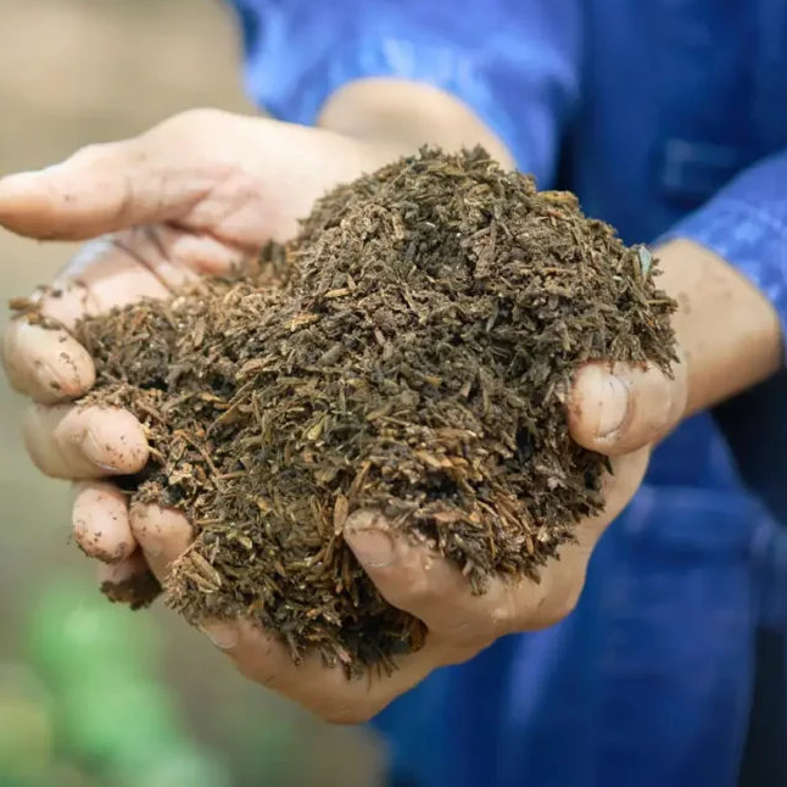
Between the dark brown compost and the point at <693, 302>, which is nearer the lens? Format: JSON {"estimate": "dark brown compost"}
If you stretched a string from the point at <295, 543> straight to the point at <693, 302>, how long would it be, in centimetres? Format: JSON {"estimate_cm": 17}
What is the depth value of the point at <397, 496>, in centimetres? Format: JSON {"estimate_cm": 41}
